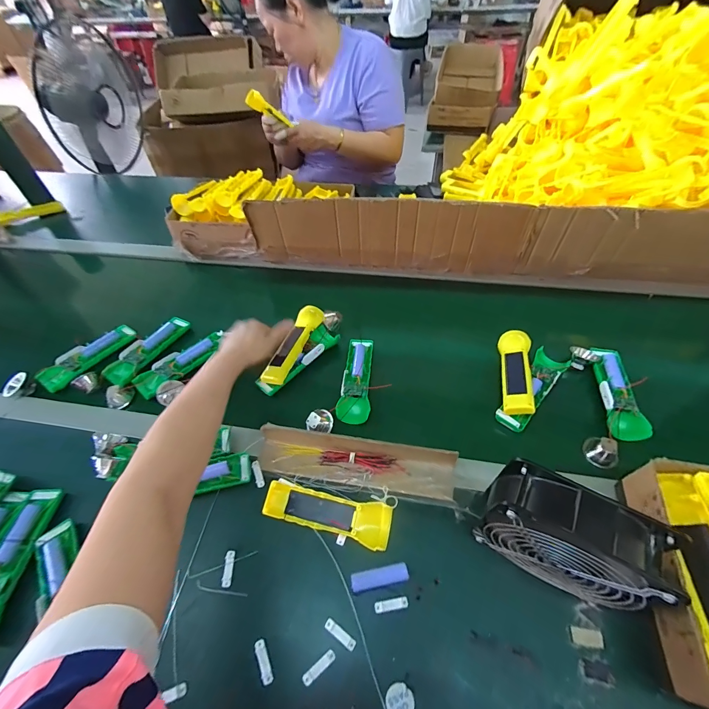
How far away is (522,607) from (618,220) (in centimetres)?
64.2

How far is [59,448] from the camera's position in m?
0.557

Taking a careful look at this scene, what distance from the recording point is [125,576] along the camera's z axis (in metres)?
0.268

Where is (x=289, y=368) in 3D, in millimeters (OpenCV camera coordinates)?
(-110, 24, 574)

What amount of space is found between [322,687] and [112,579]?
10.83 inches

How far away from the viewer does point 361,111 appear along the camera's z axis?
102.1cm

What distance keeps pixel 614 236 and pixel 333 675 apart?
81.7 cm

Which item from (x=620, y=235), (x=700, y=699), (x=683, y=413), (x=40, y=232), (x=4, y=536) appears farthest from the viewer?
(x=40, y=232)

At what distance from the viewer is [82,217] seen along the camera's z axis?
3.497 ft

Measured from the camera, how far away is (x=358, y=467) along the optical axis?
0.478 metres

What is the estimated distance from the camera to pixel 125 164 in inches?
54.18

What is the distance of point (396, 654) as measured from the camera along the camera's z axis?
1.200 ft

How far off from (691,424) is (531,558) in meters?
0.784

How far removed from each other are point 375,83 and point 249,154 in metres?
0.831

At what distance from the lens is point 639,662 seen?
1.137ft

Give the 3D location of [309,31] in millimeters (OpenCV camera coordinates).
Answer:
(-132, -954, 1002)

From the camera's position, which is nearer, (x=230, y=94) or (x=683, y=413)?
(x=683, y=413)

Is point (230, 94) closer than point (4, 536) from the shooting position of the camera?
No

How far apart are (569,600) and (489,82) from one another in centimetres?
171.4

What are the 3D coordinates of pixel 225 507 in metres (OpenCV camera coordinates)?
(-0.180, 0.213, 0.473)

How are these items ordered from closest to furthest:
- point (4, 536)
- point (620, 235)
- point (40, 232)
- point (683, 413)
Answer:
1. point (4, 536)
2. point (620, 235)
3. point (683, 413)
4. point (40, 232)

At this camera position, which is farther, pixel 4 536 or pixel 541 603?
pixel 4 536

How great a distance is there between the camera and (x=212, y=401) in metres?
0.407
